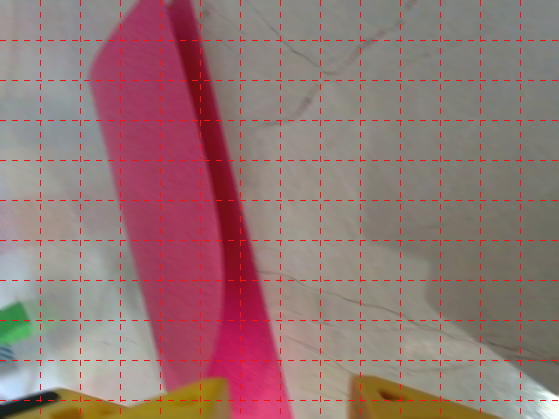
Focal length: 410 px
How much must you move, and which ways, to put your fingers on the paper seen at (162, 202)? left: 56 mm, up: 8 mm, forward: 106 mm
